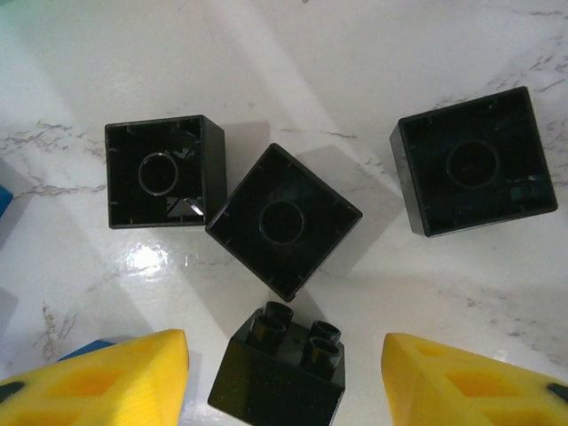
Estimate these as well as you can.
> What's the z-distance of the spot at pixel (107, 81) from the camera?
~0.13 m.
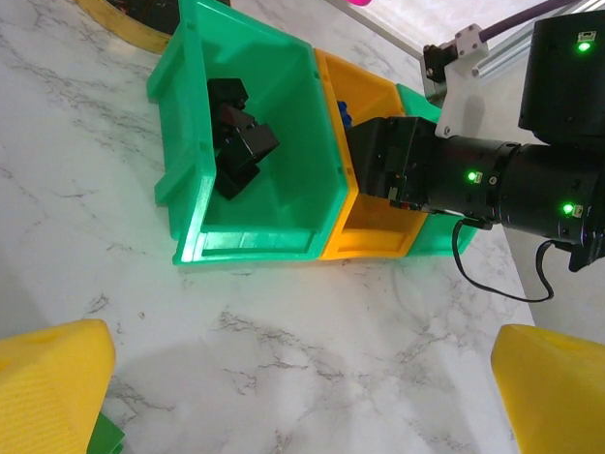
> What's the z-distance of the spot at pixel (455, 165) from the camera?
~0.26 m.
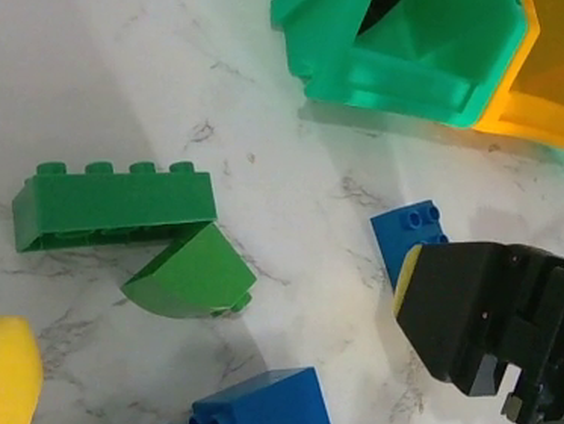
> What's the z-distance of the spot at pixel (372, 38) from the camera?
~0.35 m.
